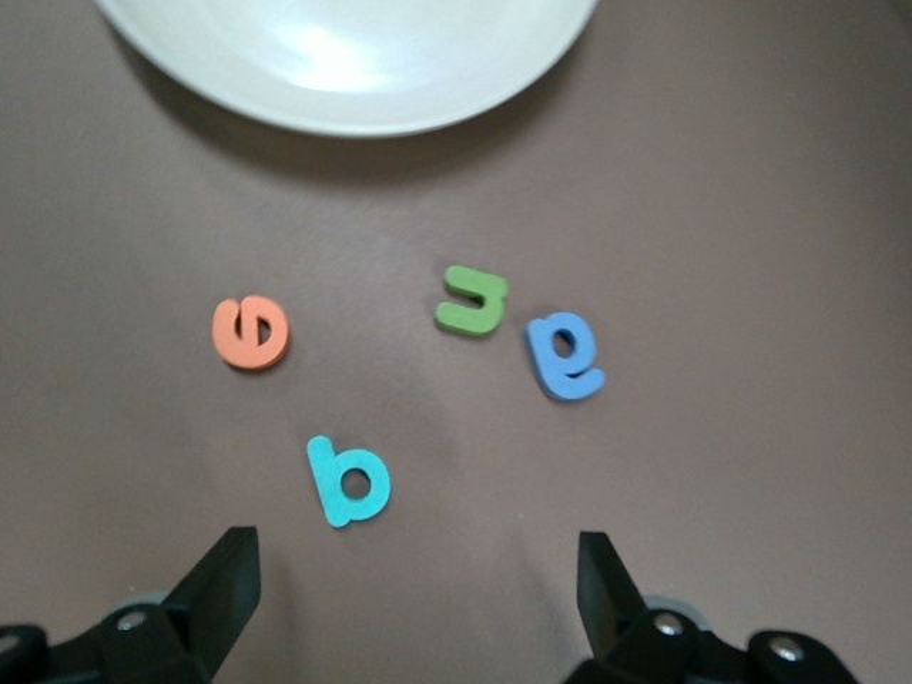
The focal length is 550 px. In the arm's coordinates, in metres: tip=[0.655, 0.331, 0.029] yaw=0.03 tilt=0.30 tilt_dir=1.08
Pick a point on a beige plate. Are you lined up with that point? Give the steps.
Beige plate: pixel (356, 57)
Spot straight below the gripper: (413, 523)
Gap right in the image ≈ -0.022 m
Gap up in the image ≈ 0.180 m
Image right, in the arm's axes = (cos(yaw), sin(yaw)) = (cos(0.03), sin(0.03)) = (1.000, 0.030)
Image up, in the arm's axes = (-sin(yaw), cos(yaw)) = (-0.030, 1.000)
Move = gap right × image right + gap up × image up = -0.022 × (1.000, 0.030) + 0.180 × (-0.030, 1.000) = (-0.027, 0.179) m
New position = tip + move = (0.655, 0.331) + (-0.027, 0.179) = (0.628, 0.510) m
Distance to move = √((-0.027)² + 0.179²) = 0.181 m
Lined up (within 0.02 m)? 0.181 ≥ 0.02, so no
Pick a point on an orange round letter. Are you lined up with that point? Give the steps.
Orange round letter: pixel (251, 332)
Spot straight below the gripper: (413, 523)
Gap right in the image ≈ -0.057 m
Gap up in the image ≈ 0.068 m
Image right, in the arm's axes = (cos(yaw), sin(yaw)) = (cos(0.03), sin(0.03)) = (1.000, 0.030)
Image up, in the arm's axes = (-sin(yaw), cos(yaw)) = (-0.030, 1.000)
Move = gap right × image right + gap up × image up = -0.057 × (1.000, 0.030) + 0.068 × (-0.030, 1.000) = (-0.059, 0.066) m
New position = tip + move = (0.655, 0.331) + (-0.059, 0.066) = (0.596, 0.397) m
Distance to move = √((-0.059)² + 0.066²) = 0.089 m
Lined up (within 0.02 m)? 0.089 ≥ 0.02, so no
